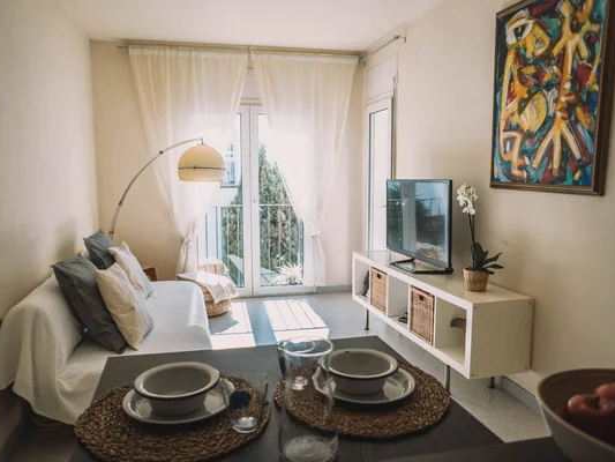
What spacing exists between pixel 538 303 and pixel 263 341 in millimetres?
2082

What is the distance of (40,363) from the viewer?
2186 millimetres

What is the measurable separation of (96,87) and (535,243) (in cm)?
413

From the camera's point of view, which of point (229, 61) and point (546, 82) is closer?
point (546, 82)

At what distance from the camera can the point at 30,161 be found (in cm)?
272

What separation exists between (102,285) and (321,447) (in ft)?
6.49

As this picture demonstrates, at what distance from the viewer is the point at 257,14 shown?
3940mm

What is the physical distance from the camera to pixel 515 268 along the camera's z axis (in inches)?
116

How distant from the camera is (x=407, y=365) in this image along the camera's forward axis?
1.31 m

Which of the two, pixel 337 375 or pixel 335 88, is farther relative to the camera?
pixel 335 88

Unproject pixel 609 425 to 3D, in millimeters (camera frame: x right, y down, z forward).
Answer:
(434, 279, 703)

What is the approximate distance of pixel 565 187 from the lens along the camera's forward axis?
98.5 inches

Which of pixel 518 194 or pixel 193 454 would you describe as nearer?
pixel 193 454

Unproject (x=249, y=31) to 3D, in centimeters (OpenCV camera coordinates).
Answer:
(-53, -182, 442)

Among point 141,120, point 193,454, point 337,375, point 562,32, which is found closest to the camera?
point 193,454

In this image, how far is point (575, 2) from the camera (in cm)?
241

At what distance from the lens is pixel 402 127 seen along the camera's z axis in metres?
4.39

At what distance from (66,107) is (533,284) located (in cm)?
344

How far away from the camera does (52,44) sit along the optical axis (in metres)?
3.30

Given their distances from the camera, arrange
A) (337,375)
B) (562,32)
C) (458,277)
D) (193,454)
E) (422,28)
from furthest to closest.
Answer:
(422,28) → (458,277) → (562,32) → (337,375) → (193,454)

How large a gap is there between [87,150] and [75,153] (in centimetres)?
50

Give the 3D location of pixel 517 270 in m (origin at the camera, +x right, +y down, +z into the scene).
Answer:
(1.26, 0.24, 2.92)

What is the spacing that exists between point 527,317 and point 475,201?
2.89ft
